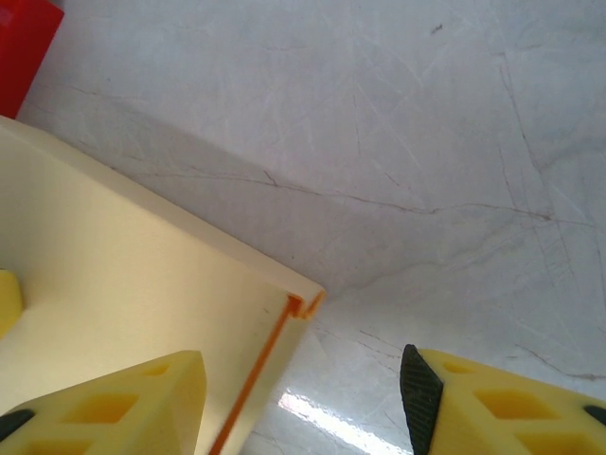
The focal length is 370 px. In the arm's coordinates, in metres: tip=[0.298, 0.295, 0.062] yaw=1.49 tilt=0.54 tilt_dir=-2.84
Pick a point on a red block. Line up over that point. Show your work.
Red block: at (30, 23)
Where the gripper would land: (332, 325)
Gap right in the image: about -0.129 m
Gap up in the image: about 0.129 m
Image right, in the arm's axes = (cos(yaw), sin(yaw)) = (cos(1.49), sin(1.49)) = (0.081, 0.997)
Image up, in the arm's axes = (-sin(yaw), cos(yaw)) = (-0.997, 0.081)
Move = gap right * image right + gap up * image up = -0.129 * (0.081, 0.997) + 0.129 * (-0.997, 0.081) = (-0.139, -0.118) m
New position = tip + move = (0.298, 0.295) + (-0.139, -0.118) = (0.159, 0.177) m
Distance to move = sqrt((-0.139)^2 + (-0.118)^2) = 0.182 m
Already lined up (within 0.02 m)? 0.182 >= 0.02, so no
